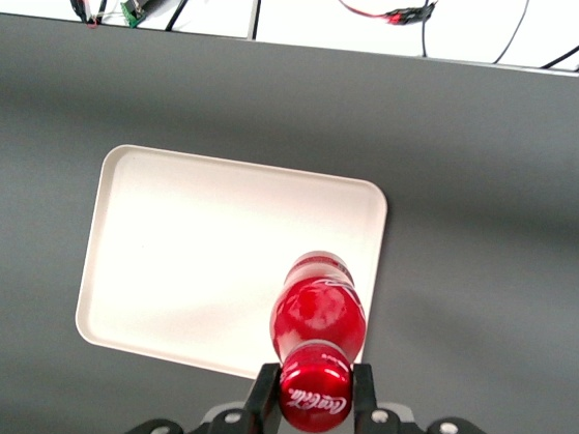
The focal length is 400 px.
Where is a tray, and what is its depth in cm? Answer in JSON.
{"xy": [199, 237], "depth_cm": 51.9}
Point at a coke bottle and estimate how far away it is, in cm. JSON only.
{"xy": [318, 320], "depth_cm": 18.1}
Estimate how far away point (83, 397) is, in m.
0.530
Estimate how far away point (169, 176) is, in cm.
52.5
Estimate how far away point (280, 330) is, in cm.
18.8
